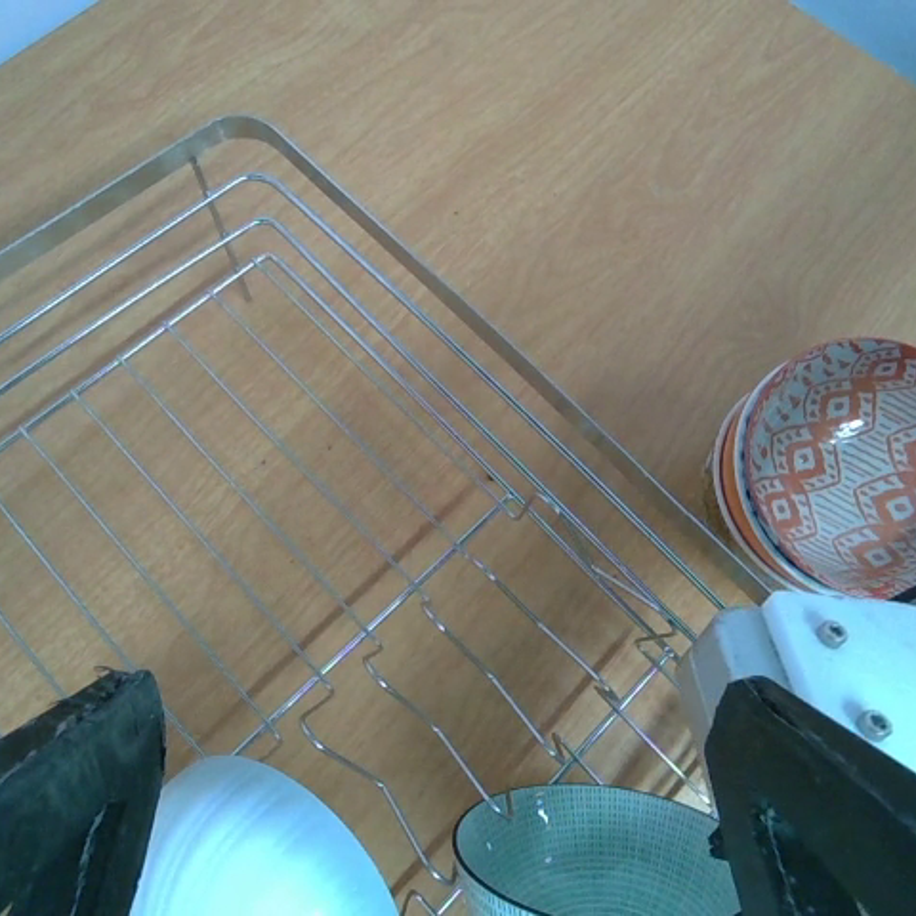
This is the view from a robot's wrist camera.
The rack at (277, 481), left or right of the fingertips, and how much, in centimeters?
left by 8.7 cm
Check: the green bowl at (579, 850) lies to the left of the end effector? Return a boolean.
false
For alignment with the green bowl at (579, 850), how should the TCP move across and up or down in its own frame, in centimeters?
right by 5.7 cm and down by 20.2 cm
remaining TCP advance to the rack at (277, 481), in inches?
approx. 11.1 in
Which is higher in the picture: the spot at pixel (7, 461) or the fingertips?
the spot at pixel (7, 461)
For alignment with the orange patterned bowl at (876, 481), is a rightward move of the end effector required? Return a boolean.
true
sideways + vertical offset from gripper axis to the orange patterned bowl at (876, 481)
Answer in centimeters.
right by 21.6 cm and down by 10.2 cm
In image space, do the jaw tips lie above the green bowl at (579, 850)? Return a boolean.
true
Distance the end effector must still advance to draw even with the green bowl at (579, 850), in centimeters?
approx. 12.8 cm
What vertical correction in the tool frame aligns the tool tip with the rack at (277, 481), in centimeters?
down by 11.7 cm
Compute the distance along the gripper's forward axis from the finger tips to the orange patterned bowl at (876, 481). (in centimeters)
approx. 25.7 cm
